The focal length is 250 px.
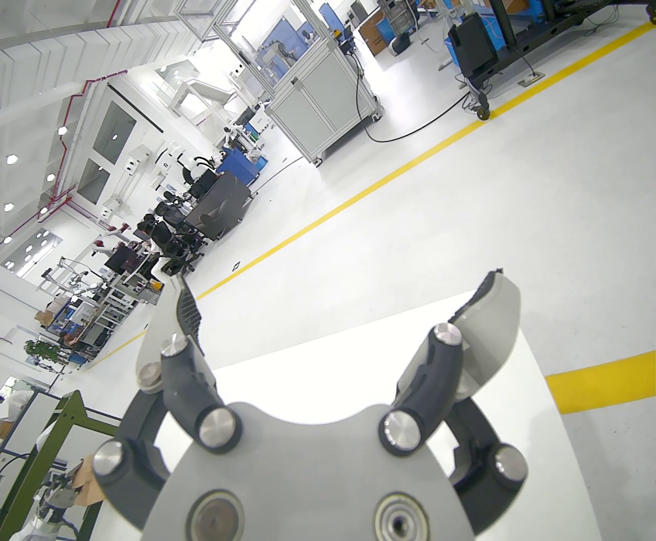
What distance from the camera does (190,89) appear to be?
4298 mm

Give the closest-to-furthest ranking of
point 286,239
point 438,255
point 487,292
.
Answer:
1. point 487,292
2. point 438,255
3. point 286,239

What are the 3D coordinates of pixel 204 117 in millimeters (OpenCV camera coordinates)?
(-2406, -2832, 4738)

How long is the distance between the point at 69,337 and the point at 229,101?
4872mm

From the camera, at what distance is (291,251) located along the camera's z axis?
6.591ft

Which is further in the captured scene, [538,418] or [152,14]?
[152,14]

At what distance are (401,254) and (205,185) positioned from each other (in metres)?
2.391

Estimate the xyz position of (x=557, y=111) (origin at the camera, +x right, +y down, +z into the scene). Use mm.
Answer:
(1163, -729, 1094)

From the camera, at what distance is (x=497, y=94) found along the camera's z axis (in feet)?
4.970

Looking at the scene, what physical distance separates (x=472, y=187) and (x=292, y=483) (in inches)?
56.27

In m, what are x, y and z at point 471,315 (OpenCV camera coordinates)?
(0.050, 0.019, 0.080)

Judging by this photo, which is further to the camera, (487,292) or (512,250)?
(512,250)

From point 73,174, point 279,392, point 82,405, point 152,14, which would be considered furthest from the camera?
point 73,174

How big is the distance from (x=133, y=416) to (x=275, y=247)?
85.59 inches

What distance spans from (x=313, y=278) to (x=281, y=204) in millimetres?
1502

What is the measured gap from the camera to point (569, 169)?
2.943 ft

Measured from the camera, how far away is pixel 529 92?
1309mm

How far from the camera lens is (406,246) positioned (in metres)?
1.250

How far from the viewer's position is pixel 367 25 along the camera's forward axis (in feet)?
12.494

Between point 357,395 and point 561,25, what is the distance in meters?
2.181

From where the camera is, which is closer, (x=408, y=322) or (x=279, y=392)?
(x=408, y=322)

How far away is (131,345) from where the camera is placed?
2772 millimetres

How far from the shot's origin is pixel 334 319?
1.250 metres
